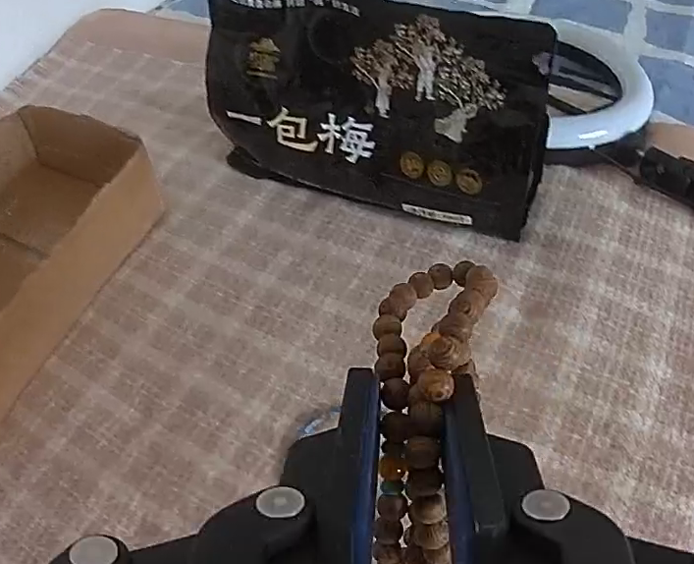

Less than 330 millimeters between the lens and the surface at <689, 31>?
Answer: no
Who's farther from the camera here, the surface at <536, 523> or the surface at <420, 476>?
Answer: surface at <420, 476>
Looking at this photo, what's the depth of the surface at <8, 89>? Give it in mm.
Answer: 572
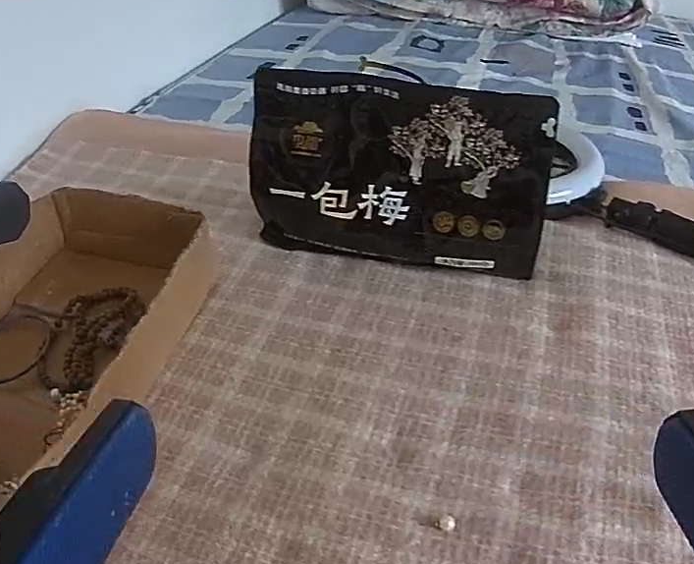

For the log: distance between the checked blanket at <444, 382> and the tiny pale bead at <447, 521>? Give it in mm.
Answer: 106
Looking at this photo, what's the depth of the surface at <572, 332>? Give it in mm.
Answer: 423
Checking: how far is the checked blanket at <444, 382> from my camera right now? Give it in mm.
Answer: 393
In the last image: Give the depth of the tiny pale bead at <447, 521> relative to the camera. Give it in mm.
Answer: 309
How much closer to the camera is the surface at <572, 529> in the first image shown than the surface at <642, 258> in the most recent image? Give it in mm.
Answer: 412
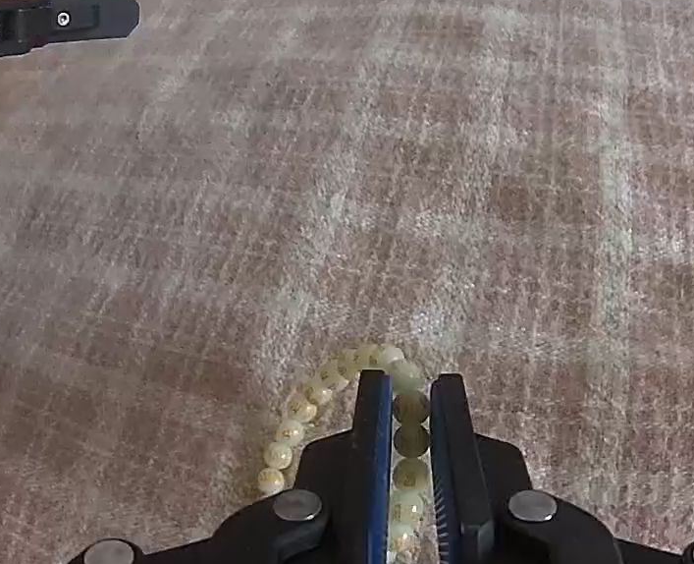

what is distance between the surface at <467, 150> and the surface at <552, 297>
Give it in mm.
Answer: 65
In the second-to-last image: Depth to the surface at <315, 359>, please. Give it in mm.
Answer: 411
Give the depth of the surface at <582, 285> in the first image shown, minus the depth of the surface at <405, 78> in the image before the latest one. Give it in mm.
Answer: -503
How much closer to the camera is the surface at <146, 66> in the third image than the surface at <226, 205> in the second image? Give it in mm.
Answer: 285
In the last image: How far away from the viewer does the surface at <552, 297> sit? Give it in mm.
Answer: 171
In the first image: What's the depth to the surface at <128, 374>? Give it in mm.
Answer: 345
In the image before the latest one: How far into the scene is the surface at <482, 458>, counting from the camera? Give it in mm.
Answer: 346
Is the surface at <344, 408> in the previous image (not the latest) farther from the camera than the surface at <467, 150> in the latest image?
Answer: yes
